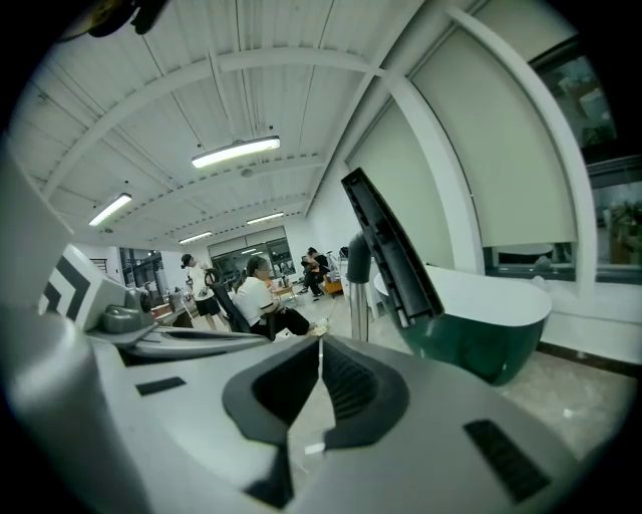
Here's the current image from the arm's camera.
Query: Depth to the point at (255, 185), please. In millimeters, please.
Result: approximately 3062 millimeters
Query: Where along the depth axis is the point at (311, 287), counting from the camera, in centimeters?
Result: approximately 353.9 centimeters
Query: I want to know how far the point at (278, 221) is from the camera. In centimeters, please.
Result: approximately 425.2 centimeters
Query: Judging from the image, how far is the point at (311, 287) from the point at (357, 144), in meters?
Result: approximately 3.054 meters
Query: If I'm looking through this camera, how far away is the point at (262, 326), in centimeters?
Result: approximately 127.2 centimeters
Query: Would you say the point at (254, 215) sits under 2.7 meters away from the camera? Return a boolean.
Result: false
